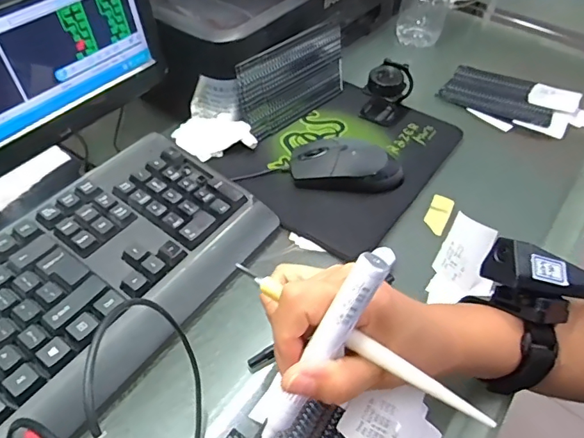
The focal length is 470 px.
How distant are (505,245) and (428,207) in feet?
0.537

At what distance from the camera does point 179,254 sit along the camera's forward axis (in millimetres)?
383

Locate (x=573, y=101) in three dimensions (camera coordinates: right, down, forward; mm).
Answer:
(348, -146, 590)

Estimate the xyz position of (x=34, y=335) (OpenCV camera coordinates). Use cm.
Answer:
(-17.8, 8.1, 32.2)

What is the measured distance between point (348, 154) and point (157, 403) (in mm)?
280

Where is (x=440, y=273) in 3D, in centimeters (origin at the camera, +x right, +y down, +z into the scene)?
(12.6, 4.7, 40.4)

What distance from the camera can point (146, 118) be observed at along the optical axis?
56.7cm

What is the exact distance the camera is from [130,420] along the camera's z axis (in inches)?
12.56

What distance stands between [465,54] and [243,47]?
0.506 metres

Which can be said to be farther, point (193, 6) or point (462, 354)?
point (193, 6)

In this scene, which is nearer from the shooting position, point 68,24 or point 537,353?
point 537,353

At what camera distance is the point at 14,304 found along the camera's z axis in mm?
332

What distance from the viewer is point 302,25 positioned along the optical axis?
0.544 meters

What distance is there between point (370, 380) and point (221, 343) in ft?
0.496

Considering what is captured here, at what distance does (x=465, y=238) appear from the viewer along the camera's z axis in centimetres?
38.9

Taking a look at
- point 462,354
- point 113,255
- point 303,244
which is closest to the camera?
point 462,354

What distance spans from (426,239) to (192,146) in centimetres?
25.9

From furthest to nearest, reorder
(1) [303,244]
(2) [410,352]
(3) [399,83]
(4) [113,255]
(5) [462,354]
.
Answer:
1. (3) [399,83]
2. (1) [303,244]
3. (4) [113,255]
4. (5) [462,354]
5. (2) [410,352]

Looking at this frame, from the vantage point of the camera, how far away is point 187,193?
1.374 ft

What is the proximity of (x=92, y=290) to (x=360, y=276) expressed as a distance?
0.225m

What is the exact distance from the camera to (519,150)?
1.789 ft

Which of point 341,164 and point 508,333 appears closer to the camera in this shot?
point 508,333

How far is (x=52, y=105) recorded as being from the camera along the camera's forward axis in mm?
396
